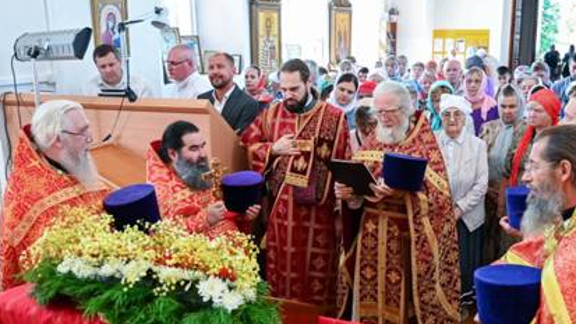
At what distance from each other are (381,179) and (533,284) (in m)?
1.58

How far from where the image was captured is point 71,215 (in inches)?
89.2

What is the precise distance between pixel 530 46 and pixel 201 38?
10.6m

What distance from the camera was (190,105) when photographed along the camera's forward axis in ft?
12.0

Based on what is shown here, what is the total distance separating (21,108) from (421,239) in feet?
11.0

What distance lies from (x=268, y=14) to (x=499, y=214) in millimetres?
6882

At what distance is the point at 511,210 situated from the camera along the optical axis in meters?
2.72

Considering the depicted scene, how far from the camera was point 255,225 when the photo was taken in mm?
4137

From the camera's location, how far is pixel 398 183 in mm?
3229

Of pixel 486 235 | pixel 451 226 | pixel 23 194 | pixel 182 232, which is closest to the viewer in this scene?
pixel 182 232

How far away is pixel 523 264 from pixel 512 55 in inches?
640

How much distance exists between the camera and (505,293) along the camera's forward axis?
1.97m

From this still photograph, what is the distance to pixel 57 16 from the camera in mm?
5983

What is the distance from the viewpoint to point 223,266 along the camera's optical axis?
70.0 inches

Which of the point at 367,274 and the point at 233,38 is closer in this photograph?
the point at 367,274

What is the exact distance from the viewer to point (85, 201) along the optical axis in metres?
2.84

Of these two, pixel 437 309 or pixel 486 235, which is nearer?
pixel 437 309

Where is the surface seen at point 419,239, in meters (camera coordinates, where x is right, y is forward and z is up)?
(0.76, 3.55, -0.45)

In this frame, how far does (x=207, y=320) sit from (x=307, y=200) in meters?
2.24

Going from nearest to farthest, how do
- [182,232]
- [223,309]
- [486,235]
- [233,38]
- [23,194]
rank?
1. [223,309]
2. [182,232]
3. [23,194]
4. [486,235]
5. [233,38]

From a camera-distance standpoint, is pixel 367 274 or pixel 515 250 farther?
pixel 367 274

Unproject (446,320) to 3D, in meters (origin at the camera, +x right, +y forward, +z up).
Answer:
(0.95, 3.63, -0.94)

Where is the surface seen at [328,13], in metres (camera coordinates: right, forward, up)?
(0.88, 13.69, 3.17)
